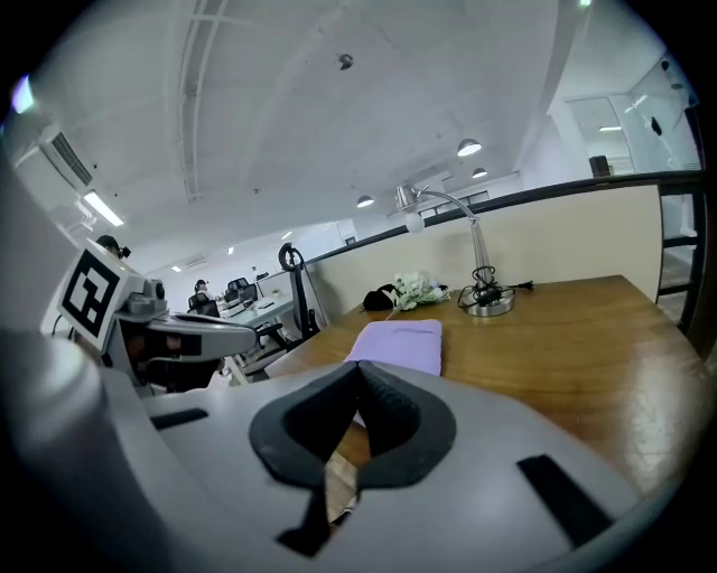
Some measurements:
closer one (the point at column 214, row 187, the point at column 456, row 263): The point at column 456, row 263.
depth separation the point at column 483, row 297 to the point at column 467, row 259: 5.9 in.
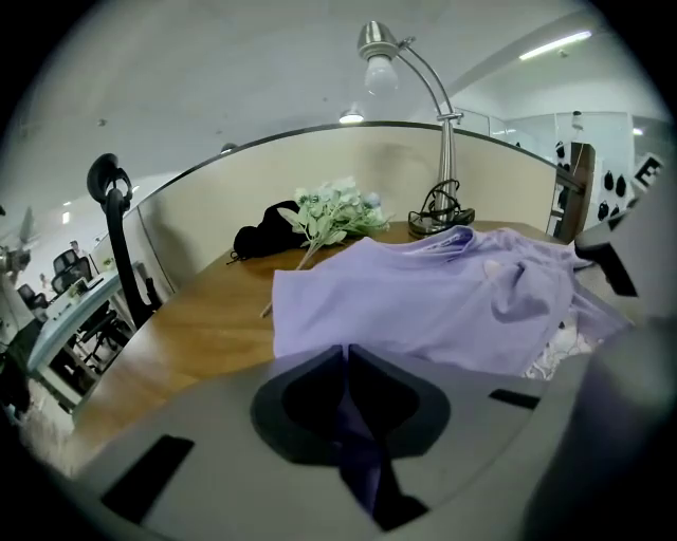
depth separation the point at column 246, row 333 to the point at column 293, row 149: 8.0 in.
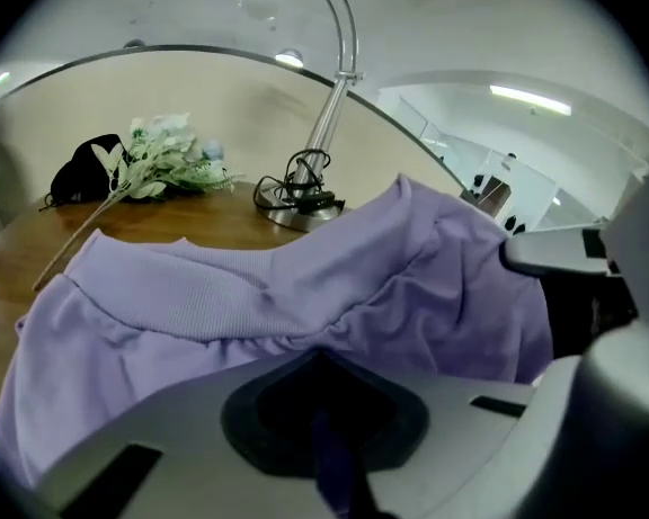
depth separation the point at column 264, row 379 to the point at column 198, row 220: 5.0 in.
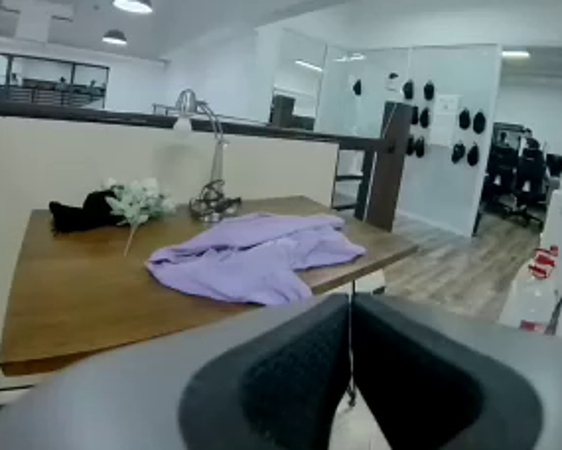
depth separation the point at column 241, row 16 to the point at column 348, row 99: 47.1 in.
